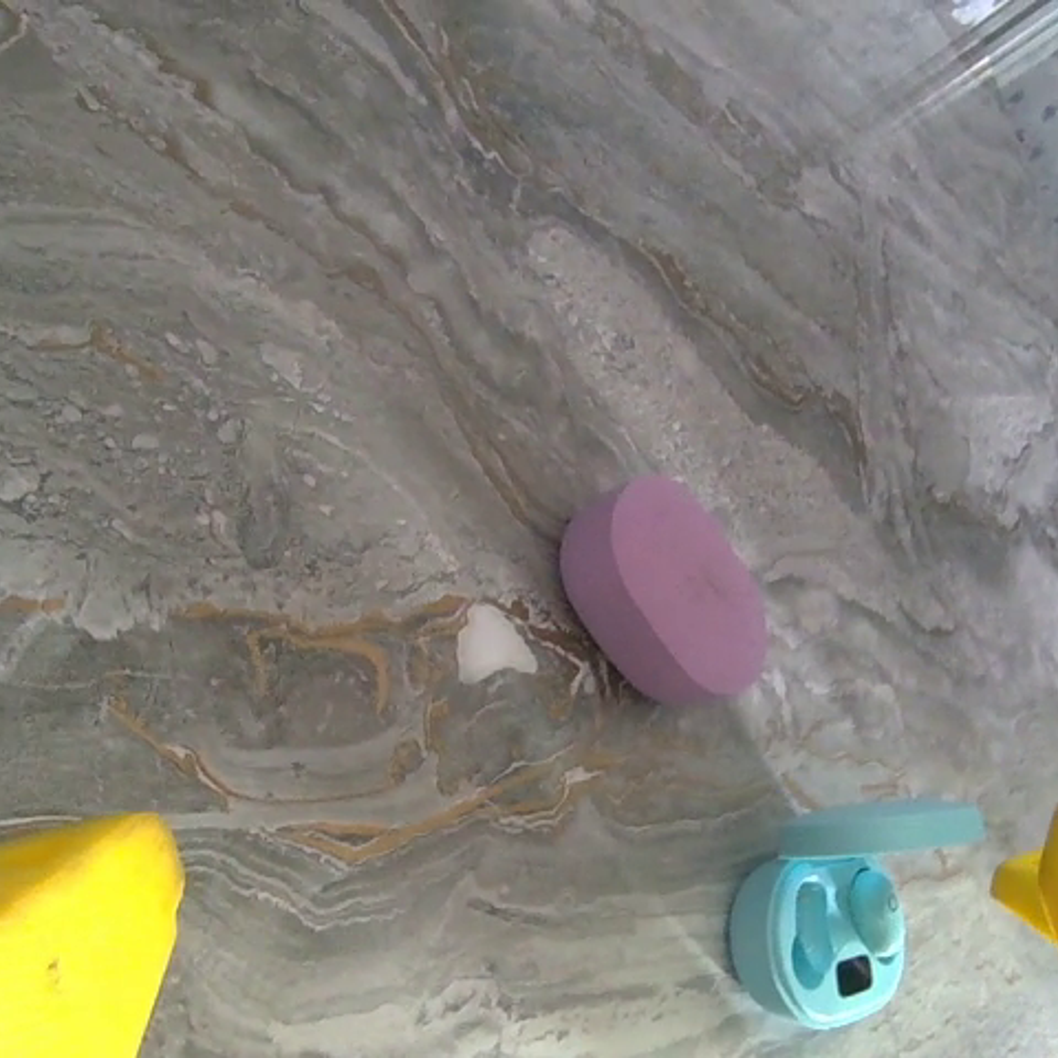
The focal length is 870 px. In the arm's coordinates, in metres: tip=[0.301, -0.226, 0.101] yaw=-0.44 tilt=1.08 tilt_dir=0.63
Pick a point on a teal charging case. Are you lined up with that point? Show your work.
Teal charging case: at (818, 915)
Going straight down, the gripper lands at: (278, 885)
Error right in the picture: about 0.134 m
Error up in the picture: about -0.003 m
Picture right, in the arm's axes = (cos(yaw), sin(yaw)) = (cos(-0.44), sin(-0.44)) = (0.905, -0.426)
Picture up, in the arm's axes = (-sin(yaw), cos(yaw)) = (0.426, 0.905)
Move = error right * picture right + error up * picture up = 0.134 * (0.905, -0.426) + (-0.003) * (0.426, 0.905) = (0.120, -0.060) m
Goal = tip + move = (0.301, -0.226) + (0.120, -0.060) = (0.421, -0.286) m
Distance to move = sqrt(0.120^2 + (-0.060)^2) = 0.134 m
Lined up (within 0.02 m)? 0.134 >= 0.02, so no
